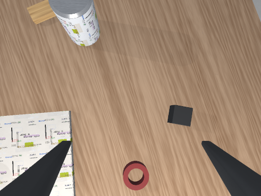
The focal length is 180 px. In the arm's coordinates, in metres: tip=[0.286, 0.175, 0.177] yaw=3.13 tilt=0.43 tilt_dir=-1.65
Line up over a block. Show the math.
Block: at (41, 11)
Where the gripper would land: (125, 124)
Gap right in the image ≈ -0.178 m
Gap up in the image ≈ 0.232 m
Image right, in the arm's axes = (cos(yaw), sin(yaw)) = (cos(3.13), sin(3.13)) = (-1.000, 0.012)
Image up, in the arm's axes = (-sin(yaw), cos(yaw)) = (-0.012, -1.000)
Move = gap right × image right + gap up × image up = -0.178 × (-1.000, 0.012) + 0.232 × (-0.012, -1.000) = (0.175, -0.234) m
Goal = tip + move = (0.286, 0.175) + (0.175, -0.234) = (0.461, -0.059) m
Distance to move = √(0.175² + (-0.234)²) = 0.292 m
Already lined up (within 0.02 m)? 0.292 ≥ 0.02, so no
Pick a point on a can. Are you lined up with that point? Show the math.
Can: at (78, 20)
Where the gripper would land: (125, 124)
Gap right in the image ≈ -0.079 m
Gap up in the image ≈ 0.167 m
Image right, in the arm's axes = (cos(yaw), sin(yaw)) = (cos(3.13), sin(3.13)) = (-1.000, 0.012)
Image up, in the arm's axes = (-sin(yaw), cos(yaw)) = (-0.012, -1.000)
Move = gap right × image right + gap up × image up = -0.079 × (-1.000, 0.012) + 0.167 × (-0.012, -1.000) = (0.077, -0.168) m
Goal = tip + move = (0.286, 0.175) + (0.077, -0.168) = (0.363, 0.007) m
Distance to move = √(0.077² + (-0.168)²) = 0.185 m
Lined up (within 0.02 m)? 0.185 ≥ 0.02, so no
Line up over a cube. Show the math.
Cube: at (180, 115)
Where the gripper would land: (125, 124)
Gap right in the image ≈ 0.105 m
Gap up in the image ≈ 0.018 m
Image right, in the arm's axes = (cos(yaw), sin(yaw)) = (cos(3.13), sin(3.13)) = (-1.000, 0.012)
Image up, in the arm's axes = (-sin(yaw), cos(yaw)) = (-0.012, -1.000)
Move = gap right × image right + gap up × image up = 0.105 × (-1.000, 0.012) + 0.018 × (-0.012, -1.000) = (-0.105, -0.017) m
Goal = tip + move = (0.286, 0.175) + (-0.105, -0.017) = (0.181, 0.158) m
Distance to move = √((-0.105)² + (-0.017)²) = 0.106 m
Already lined up (within 0.02 m)? 0.106 ≥ 0.02, so no
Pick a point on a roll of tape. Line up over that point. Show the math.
Roll of tape: at (138, 183)
Where the gripper would land: (125, 124)
Gap right in the image ≈ 0.025 m
Gap up in the image ≈ -0.118 m
Image right, in the arm's axes = (cos(yaw), sin(yaw)) = (cos(3.13), sin(3.13)) = (-1.000, 0.012)
Image up, in the arm's axes = (-sin(yaw), cos(yaw)) = (-0.012, -1.000)
Move = gap right × image right + gap up × image up = 0.025 × (-1.000, 0.012) + (-0.118) × (-0.012, -1.000) = (-0.024, 0.118) m
Goal = tip + move = (0.286, 0.175) + (-0.024, 0.118) = (0.262, 0.293) m
Distance to move = √((-0.024)² + 0.118²) = 0.120 m
Already lined up (within 0.02 m)? 0.120 ≥ 0.02, so no
